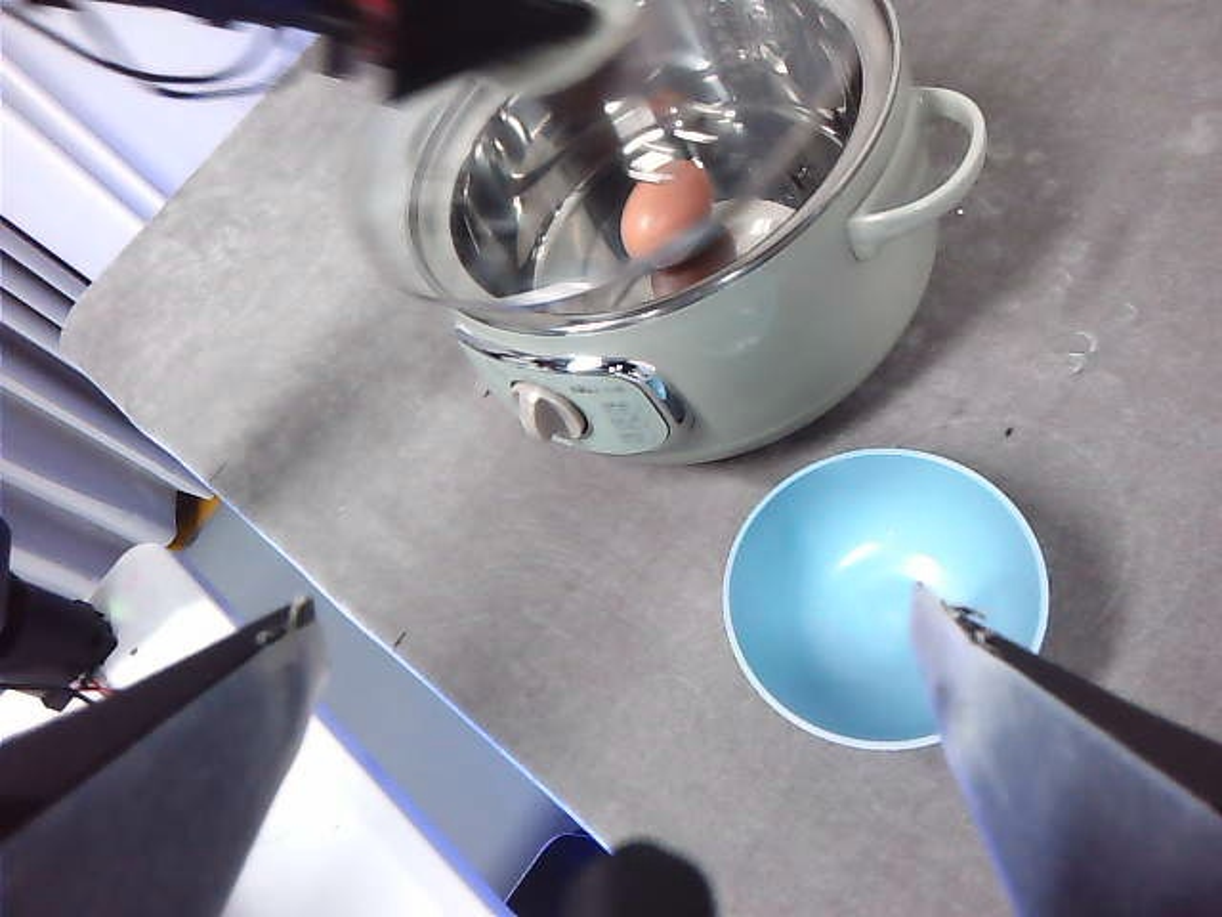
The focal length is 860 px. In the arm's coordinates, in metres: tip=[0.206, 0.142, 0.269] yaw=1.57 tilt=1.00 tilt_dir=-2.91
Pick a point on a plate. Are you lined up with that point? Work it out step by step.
Plate: at (886, 593)
Where the gripper would land if lowered vertically: (844, 874)
Gap right in the image ≈ 0.035 m
Gap up in the image ≈ 0.107 m
Image right, in the arm's axes = (cos(yaw), sin(yaw)) = (cos(1.57), sin(1.57)) = (0.001, 1.000)
Image up, in the arm's axes = (-sin(yaw), cos(yaw)) = (-1.000, 0.001)
Move = gap right * image right + gap up * image up = 0.035 * (0.001, 1.000) + 0.107 * (-1.000, 0.001) = (-0.107, 0.035) m
Goal = tip + move = (0.206, 0.142) + (-0.107, 0.035) = (0.099, 0.177) m
Length of the move = sqrt((-0.107)^2 + 0.035^2) = 0.113 m
Lined up (within 0.02 m)? 0.113 >= 0.02, so no
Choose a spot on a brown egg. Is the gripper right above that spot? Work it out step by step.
Brown egg: at (665, 211)
Where the gripper would land if lowered vertically: (844, 874)
Gap right in the image ≈ -0.037 m
Gap up in the image ≈ 0.292 m
Image right, in the arm's axes = (cos(yaw), sin(yaw)) = (cos(1.57), sin(1.57)) = (0.001, 1.000)
Image up, in the arm's axes = (-sin(yaw), cos(yaw)) = (-1.000, 0.001)
Move = gap right * image right + gap up * image up = -0.037 * (0.001, 1.000) + 0.292 * (-1.000, 0.001) = (-0.292, -0.037) m
Goal = tip + move = (0.206, 0.142) + (-0.292, -0.037) = (-0.086, 0.105) m
Length of the move = sqrt((-0.292)^2 + (-0.037)^2) = 0.294 m
Lined up (within 0.02 m)? 0.294 >= 0.02, so no
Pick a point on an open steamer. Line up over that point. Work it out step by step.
Open steamer: at (764, 363)
Where the gripper would land if lowered vertically: (844, 874)
Gap right in the image ≈ 0.003 m
Gap up in the image ≈ 0.184 m
Image right, in the arm's axes = (cos(yaw), sin(yaw)) = (cos(1.57), sin(1.57)) = (0.001, 1.000)
Image up, in the arm's axes = (-sin(yaw), cos(yaw)) = (-1.000, 0.001)
Move = gap right * image right + gap up * image up = 0.003 * (0.001, 1.000) + 0.184 * (-1.000, 0.001) = (-0.184, 0.003) m
Goal = tip + move = (0.206, 0.142) + (-0.184, 0.003) = (0.022, 0.145) m
Length of the move = sqrt((-0.184)^2 + 0.003^2) = 0.184 m
Already lined up (within 0.02 m)? 0.184 >= 0.02, so no
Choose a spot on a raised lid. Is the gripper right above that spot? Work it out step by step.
Raised lid: at (516, 230)
Where the gripper would land if lowered vertically: (844, 874)
Gap right in the image ≈ -0.126 m
Gap up in the image ≈ 0.319 m
Image right, in the arm's axes = (cos(yaw), sin(yaw)) = (cos(1.57), sin(1.57)) = (0.001, 1.000)
Image up, in the arm's axes = (-sin(yaw), cos(yaw)) = (-1.000, 0.001)
Move = gap right * image right + gap up * image up = -0.126 * (0.001, 1.000) + 0.319 * (-1.000, 0.001) = (-0.319, -0.126) m
Goal = tip + move = (0.206, 0.142) + (-0.319, -0.126) = (-0.113, 0.016) m
Length of the move = sqrt((-0.319)^2 + (-0.126)^2) = 0.343 m
Lined up (within 0.02 m)? 0.343 >= 0.02, so no
